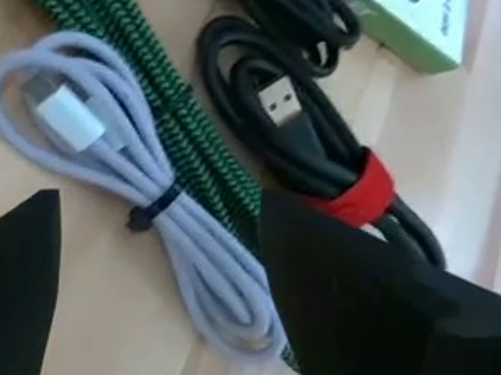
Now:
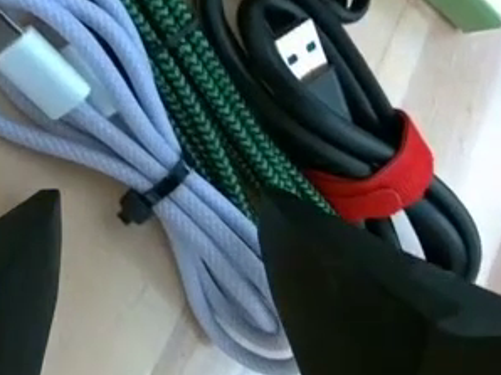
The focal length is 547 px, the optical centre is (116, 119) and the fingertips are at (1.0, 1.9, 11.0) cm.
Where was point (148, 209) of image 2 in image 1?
[149, 221]
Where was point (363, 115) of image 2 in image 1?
[335, 149]
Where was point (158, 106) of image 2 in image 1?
[157, 144]
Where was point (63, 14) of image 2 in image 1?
[86, 75]
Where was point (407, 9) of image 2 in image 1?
[377, 59]
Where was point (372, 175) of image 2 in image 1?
[339, 196]
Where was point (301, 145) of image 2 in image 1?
[284, 173]
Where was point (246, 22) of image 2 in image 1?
[236, 80]
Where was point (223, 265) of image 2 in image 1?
[210, 270]
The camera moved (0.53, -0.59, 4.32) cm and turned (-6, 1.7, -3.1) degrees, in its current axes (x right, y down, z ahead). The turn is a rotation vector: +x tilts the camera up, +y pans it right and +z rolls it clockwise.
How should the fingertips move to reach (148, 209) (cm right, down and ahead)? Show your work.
Same point in image 1: (149, 221)
Lens distortion: small
With the camera's turn undone = (149, 221) rotated by (6, -1.7, 3.1) degrees = (128, 164)
Disparity in y = 164 − 209 = -45 px
Pixels from centre = 164 − 119 = 45 px
Depth = (focal length × move down − pixels from centre × move ahead) / disparity = (547 × (-0.59) − 45 × 4.32) / (-45) = (-322.73 − 194.4) / (-45) = -517.13 / (-45) = 11.5 cm
Right of the camera = (x − centre x) × depth / focal length = (148 − 116) × 11.5 / 547 = 0.7 cm
Down from the camera = (y − centre y) × depth / focal length = (209 − 119) × 11.5 / 547 = 1.9 cm
From the fingertips = (right, down, depth) − fingertips = (0.7, 1.9, 11.5) − (1.0, 1.9, 11.0) = (-0.3, 0.0, 0.5) cm
Between the fingers? maybe
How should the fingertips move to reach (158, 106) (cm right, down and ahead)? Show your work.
Same point in image 1: (157, 144)
Lens distortion: small
With the camera's turn undone = (157, 144) rotated by (6, -1.7, 3.1) degrees = (141, 88)
Disparity in y = 88 − 106 = -18 px
Pixels from centre = 88 − 119 = -31 px
Depth = (focal length × move down − pixels from centre × move ahead) / disparity = (547 × (-0.59) − (-31) × 4.32) / (-18) = (-322.73 − (-133.92)) / (-18) = -188.81 / (-18) = 10.5 cm
Right of the camera = (x − centre x) × depth / focal length = (158 − 116) × 10.5 / 547 = 0.8 cm
Down from the camera = (y − centre y) × depth / focal length = (106 − 119) × 10.5 / 547 = -0.2 cm
From the fingertips = (right, down, depth) − fingertips = (0.8, -0.2, 10.5) − (1.0, 1.9, 11.0) = (-0.2, -2.1, -0.5) cm
Between the fingers? no
